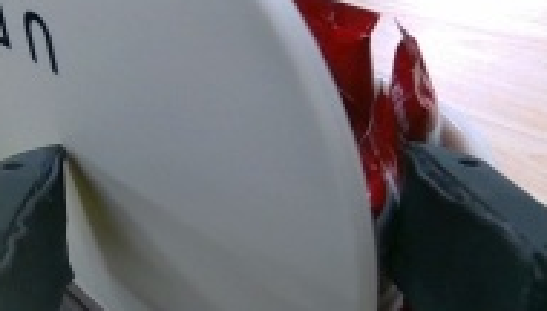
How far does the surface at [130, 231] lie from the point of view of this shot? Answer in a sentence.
Looking through the camera, the surface at [130, 231] is about 92 mm away.
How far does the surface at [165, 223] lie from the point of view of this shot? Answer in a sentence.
Looking through the camera, the surface at [165, 223] is about 85 mm away.
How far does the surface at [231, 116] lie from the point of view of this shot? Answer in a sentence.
Looking through the camera, the surface at [231, 116] is about 78 mm away.
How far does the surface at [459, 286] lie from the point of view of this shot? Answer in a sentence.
Looking through the camera, the surface at [459, 286] is about 84 mm away.
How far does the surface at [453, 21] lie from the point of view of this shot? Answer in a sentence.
Looking through the camera, the surface at [453, 21] is about 402 mm away.
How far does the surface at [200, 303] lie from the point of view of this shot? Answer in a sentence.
Looking through the camera, the surface at [200, 303] is about 88 mm away.
